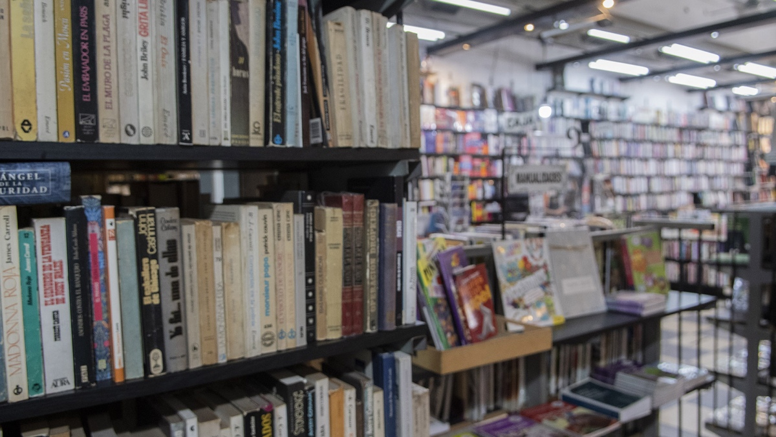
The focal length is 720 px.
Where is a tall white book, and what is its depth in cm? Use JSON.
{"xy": [54, 305], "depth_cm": 97.8}
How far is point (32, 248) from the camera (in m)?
0.967
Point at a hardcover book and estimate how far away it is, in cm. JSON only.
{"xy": [526, 282], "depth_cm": 187.9}
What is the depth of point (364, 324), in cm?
122.3
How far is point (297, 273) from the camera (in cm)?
115.6
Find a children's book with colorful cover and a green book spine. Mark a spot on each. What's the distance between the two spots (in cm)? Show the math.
Children's book with colorful cover: pixel (435, 292), depth ≈ 155.4 cm
Green book spine: pixel (31, 310), depth ≈ 96.6 cm
Difference in the image plane ≈ 58.3 cm
Depth difference = 155.4 − 96.6 = 58.8 cm
Total distance = √(difference in the image plane² + depth difference²) = √(58.3² + 58.8²) = 82.8 cm
